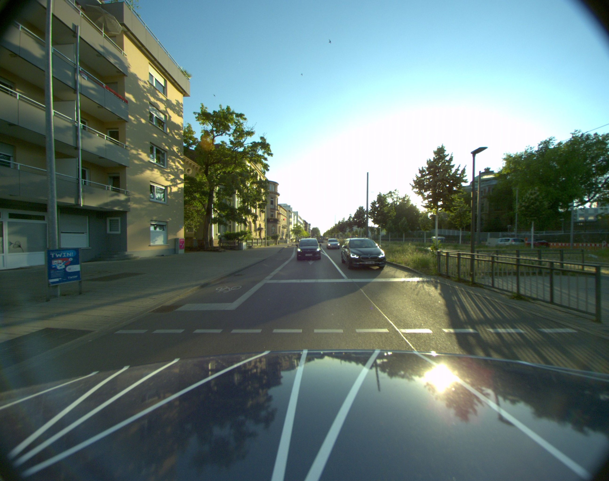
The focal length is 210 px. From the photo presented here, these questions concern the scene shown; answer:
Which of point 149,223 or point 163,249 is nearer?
point 149,223

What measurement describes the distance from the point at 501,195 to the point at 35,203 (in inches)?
3546

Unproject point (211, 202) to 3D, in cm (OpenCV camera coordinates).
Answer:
(-955, -412, 2160)

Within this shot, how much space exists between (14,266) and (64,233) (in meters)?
2.36

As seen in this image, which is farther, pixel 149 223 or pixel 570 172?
pixel 570 172

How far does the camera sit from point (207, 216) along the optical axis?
2146 cm

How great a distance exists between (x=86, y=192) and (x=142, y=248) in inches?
181

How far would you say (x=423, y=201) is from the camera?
36.9ft

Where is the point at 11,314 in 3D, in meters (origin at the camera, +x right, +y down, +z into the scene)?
(-6.46, 1.57, 4.70)

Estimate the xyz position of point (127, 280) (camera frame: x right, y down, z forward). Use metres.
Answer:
(-6.80, 1.43, 8.15)

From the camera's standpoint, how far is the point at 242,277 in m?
9.87

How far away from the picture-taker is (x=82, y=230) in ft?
39.9

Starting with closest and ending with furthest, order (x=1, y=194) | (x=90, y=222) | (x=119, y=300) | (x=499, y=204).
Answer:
(x=119, y=300), (x=1, y=194), (x=90, y=222), (x=499, y=204)

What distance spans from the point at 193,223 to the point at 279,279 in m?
21.8

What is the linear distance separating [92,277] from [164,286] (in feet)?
11.9

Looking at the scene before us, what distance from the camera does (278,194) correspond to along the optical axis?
57903 mm

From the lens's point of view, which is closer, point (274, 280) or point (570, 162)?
point (274, 280)

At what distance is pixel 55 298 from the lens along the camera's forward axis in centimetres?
542

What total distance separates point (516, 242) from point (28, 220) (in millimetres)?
35902

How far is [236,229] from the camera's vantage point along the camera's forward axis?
31345mm

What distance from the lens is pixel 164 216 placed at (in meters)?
16.4

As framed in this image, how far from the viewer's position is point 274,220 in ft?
183

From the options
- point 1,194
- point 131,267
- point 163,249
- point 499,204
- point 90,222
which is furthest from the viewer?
point 499,204
